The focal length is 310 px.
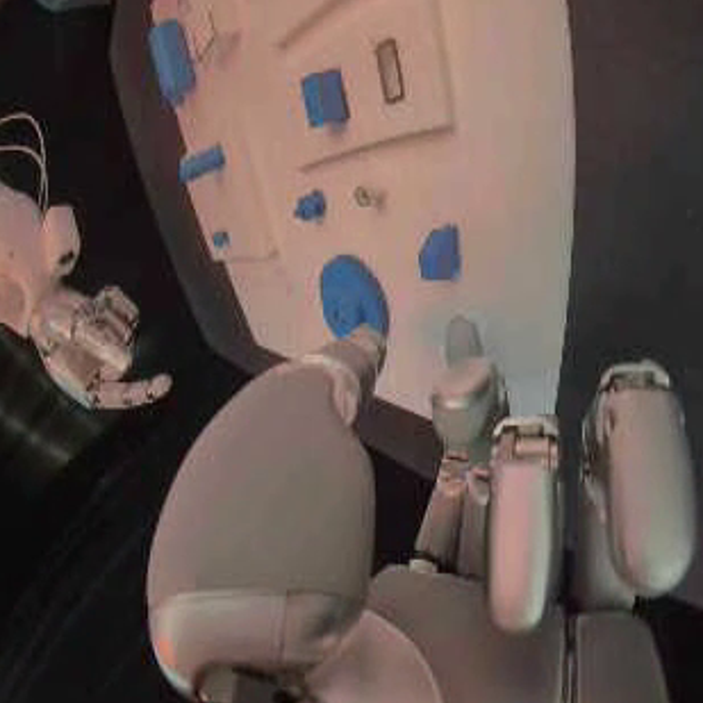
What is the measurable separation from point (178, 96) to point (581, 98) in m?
0.326

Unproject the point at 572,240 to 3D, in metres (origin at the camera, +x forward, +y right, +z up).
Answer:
(0.107, 0.092, 0.041)

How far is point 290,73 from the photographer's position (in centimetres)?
16.5

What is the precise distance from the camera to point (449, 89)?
4.46 inches

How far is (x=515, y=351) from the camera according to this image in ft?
0.501

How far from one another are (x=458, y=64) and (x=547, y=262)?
8.1 centimetres

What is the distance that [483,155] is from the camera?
0.391 ft

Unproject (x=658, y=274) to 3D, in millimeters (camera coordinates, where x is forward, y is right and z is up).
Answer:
(83, 122, 30)

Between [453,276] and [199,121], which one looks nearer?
[453,276]

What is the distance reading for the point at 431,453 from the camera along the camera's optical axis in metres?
0.266

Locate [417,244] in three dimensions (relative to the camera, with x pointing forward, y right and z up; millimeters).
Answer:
(169, 36, 49)

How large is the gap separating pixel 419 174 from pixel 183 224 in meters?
0.427

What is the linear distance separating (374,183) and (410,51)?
0.065 m

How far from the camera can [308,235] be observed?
0.776 ft

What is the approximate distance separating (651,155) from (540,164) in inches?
1.81

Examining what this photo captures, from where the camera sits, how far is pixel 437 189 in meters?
0.144

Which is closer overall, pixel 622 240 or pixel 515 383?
pixel 622 240

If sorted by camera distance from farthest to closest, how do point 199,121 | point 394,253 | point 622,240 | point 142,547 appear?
point 142,547 > point 199,121 > point 394,253 > point 622,240

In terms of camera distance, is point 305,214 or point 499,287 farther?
point 305,214

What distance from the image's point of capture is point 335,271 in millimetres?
205

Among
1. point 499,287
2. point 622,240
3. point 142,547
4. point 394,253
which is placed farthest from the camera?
point 142,547

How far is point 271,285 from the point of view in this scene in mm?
320

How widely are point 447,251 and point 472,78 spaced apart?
0.214 feet
